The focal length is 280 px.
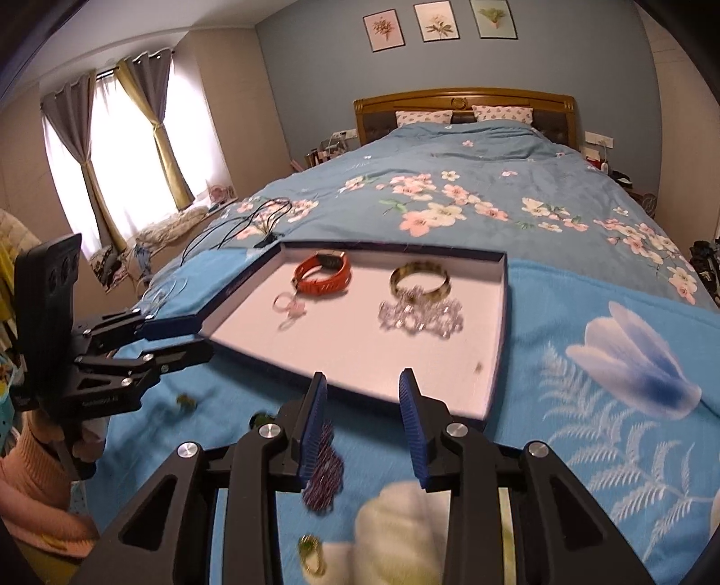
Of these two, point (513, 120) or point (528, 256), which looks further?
point (513, 120)

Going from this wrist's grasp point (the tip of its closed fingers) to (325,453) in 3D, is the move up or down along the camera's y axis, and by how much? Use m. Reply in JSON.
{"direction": "down", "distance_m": 0.055}

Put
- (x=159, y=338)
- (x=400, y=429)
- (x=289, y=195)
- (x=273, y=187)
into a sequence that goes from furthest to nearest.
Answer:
(x=273, y=187)
(x=289, y=195)
(x=159, y=338)
(x=400, y=429)

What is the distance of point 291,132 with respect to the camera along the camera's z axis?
2.401 m

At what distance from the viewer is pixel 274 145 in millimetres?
2389

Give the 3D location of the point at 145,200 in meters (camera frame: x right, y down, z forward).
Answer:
(-1.913, -0.984, 1.733)

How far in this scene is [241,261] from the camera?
42.2cm

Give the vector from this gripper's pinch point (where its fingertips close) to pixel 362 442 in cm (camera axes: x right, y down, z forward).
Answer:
(-0.1, 4.9, 3.8)

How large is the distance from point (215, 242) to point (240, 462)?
952mm

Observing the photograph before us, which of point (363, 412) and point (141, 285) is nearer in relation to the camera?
point (363, 412)

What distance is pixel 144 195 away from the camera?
5.612ft

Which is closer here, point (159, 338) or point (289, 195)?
point (159, 338)

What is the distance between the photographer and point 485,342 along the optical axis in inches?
8.20

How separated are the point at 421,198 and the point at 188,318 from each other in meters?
0.564

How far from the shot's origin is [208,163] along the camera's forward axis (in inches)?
81.53

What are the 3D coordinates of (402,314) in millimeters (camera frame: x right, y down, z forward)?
(37, 3, 252)

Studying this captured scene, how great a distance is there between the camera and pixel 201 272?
436 millimetres

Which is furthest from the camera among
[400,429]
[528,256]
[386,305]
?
[528,256]

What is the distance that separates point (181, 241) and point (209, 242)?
4.507 feet

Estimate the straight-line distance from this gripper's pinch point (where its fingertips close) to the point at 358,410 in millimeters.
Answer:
62

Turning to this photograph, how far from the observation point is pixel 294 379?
0.633ft

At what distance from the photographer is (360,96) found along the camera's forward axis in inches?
73.94

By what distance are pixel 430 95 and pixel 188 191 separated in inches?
87.67

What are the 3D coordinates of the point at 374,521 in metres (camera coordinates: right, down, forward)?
(0.007, 0.120, 0.125)

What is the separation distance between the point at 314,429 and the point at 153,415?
0.232 m

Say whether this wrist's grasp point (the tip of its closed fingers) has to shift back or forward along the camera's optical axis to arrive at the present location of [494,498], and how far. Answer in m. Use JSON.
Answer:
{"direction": "back", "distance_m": 0.080}

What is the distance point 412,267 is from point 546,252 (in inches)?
11.72
